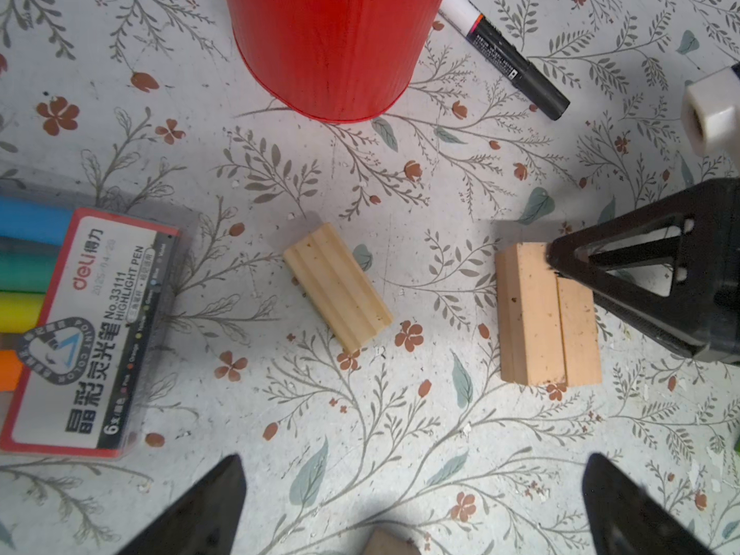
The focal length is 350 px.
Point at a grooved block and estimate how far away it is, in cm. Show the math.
Pixel: (324, 266)
Edge pixels: (305, 237), (372, 338)
Apparent span = √((372 - 305)² + (338 - 237)²) = 121 px
Physical span ≈ 5.9 cm
Distance = focal length × physical span / apparent span = 350 × 5.9 / 121 = 17.1 cm
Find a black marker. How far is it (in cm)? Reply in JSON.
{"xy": [460, 11], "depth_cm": 22.5}
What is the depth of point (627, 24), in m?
0.290
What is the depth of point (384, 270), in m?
0.205
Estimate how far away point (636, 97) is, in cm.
28.3
